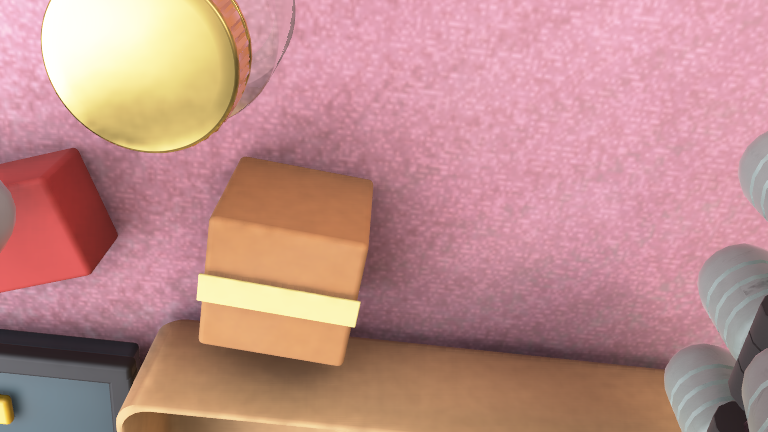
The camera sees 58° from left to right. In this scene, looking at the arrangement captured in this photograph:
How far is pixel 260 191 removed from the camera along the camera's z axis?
22.3 centimetres

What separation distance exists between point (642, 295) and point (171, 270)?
7.22 inches

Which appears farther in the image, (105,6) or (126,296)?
(126,296)

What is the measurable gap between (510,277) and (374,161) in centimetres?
7.1

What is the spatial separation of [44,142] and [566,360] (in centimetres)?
21.2

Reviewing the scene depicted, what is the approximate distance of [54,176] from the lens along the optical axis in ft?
0.744

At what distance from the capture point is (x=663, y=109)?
0.234 m

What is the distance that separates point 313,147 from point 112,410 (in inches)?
5.40

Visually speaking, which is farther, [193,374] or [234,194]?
[193,374]

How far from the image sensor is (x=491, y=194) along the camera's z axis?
250 mm

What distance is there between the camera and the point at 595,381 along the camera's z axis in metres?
0.265

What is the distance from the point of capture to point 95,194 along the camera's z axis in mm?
249

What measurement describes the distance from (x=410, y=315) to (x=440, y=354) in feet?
0.064

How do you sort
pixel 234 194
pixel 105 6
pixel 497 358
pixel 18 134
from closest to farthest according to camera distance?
pixel 105 6 < pixel 234 194 < pixel 18 134 < pixel 497 358

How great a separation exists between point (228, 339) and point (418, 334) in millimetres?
86

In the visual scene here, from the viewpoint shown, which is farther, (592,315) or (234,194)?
(592,315)

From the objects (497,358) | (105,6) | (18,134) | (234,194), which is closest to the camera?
(105,6)

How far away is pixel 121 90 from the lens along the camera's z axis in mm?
162

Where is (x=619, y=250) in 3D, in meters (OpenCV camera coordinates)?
(0.089, 0.013, 0.260)

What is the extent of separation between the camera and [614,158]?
0.243 meters

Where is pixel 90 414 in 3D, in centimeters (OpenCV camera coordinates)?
(-12.3, 8.3, 29.0)

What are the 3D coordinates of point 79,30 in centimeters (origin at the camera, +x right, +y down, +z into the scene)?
(-6.8, -4.2, 15.6)

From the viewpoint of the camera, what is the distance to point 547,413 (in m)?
0.247
